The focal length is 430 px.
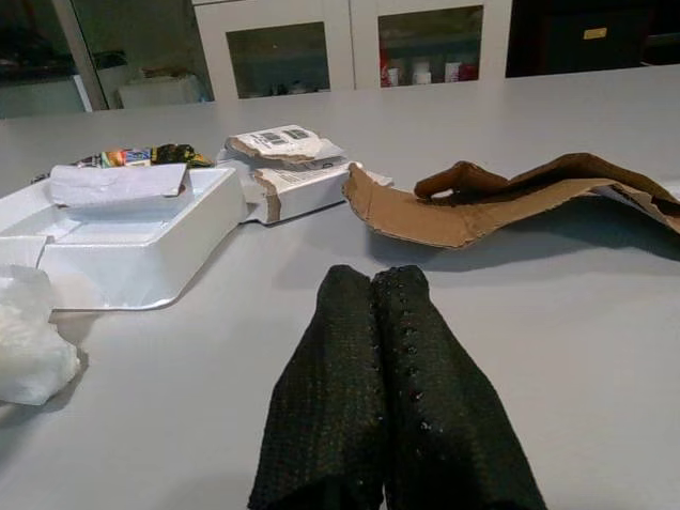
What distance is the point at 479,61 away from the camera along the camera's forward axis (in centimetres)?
100.4

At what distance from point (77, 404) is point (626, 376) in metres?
0.20

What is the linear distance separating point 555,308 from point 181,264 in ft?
0.58

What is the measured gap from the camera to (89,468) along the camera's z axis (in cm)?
13.7

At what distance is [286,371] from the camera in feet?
0.23

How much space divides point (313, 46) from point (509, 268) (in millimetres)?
949

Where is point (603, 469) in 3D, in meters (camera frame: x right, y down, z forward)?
(0.073, 0.060, 0.121)

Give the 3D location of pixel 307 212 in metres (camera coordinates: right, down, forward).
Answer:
(-0.022, -0.029, 0.292)

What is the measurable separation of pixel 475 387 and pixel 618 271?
178 mm

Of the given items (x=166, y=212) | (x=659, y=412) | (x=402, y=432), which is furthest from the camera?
(x=166, y=212)

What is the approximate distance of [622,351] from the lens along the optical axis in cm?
15.9

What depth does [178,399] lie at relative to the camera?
0.518 ft

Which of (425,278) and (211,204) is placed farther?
(211,204)

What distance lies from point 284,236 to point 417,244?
0.08m

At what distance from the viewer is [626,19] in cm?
95.8

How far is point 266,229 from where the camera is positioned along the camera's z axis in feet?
0.91

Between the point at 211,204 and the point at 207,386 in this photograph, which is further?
the point at 211,204

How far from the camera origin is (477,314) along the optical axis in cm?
18.5

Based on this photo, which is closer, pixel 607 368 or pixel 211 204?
pixel 607 368

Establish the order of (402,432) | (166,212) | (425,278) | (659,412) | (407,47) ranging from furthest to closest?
1. (407,47)
2. (166,212)
3. (659,412)
4. (425,278)
5. (402,432)

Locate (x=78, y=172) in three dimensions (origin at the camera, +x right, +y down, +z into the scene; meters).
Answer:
(-0.176, -0.056, 0.290)

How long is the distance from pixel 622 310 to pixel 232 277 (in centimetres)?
18.1

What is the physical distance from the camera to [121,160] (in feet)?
1.12
